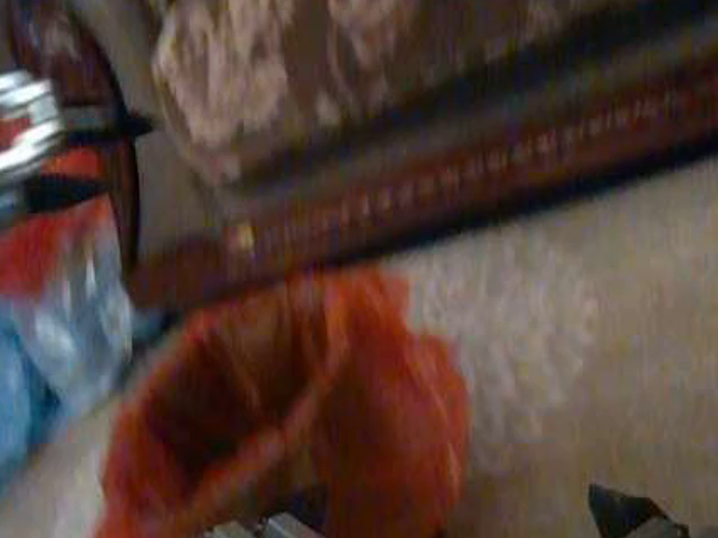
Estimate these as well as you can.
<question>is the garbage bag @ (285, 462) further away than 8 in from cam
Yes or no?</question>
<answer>Yes</answer>
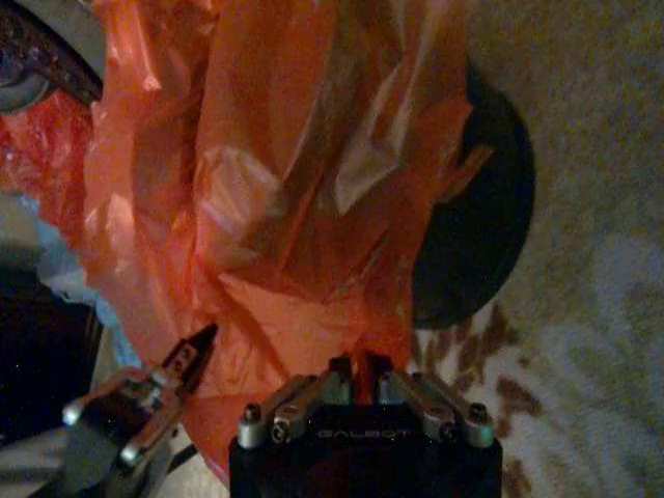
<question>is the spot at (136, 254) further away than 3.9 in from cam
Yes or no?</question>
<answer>Yes</answer>
